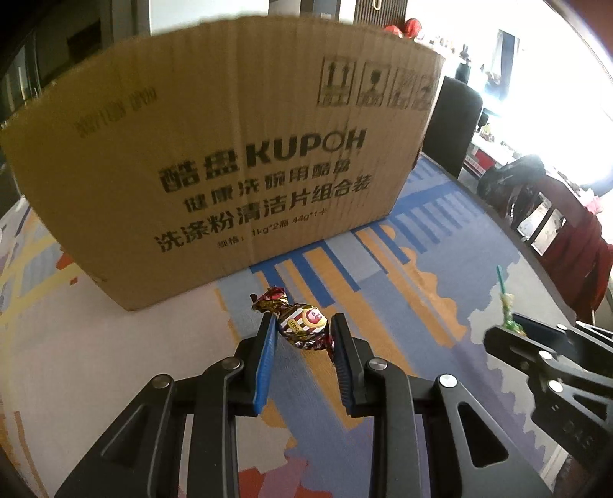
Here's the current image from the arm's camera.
range to the wrapped candy located at 302,326: 114 mm
the cardboard box located at 229,153 z distance from camera: 87 mm
closer to camera (the patterned table located at 440,268 vs pixel 206,102): pixel 206,102
pixel 130,258 camera distance: 100 mm
